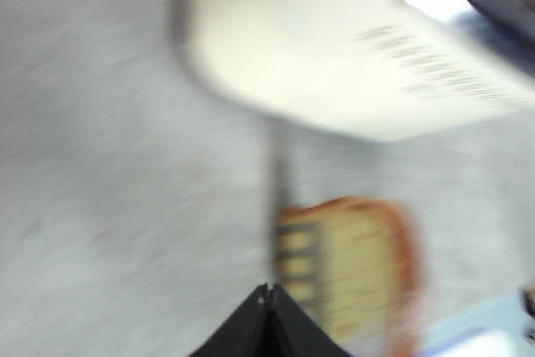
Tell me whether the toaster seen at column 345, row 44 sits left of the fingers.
No.

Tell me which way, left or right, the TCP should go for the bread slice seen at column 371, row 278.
Right.

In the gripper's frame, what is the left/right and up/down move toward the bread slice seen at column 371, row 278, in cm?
6.5 cm right, 7.9 cm down.

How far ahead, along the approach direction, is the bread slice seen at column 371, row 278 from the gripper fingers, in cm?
15.2 cm.

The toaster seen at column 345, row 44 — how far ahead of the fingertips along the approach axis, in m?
0.158 m.

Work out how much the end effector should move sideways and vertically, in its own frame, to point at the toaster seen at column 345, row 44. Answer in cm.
4.2 cm right, 6.1 cm up.

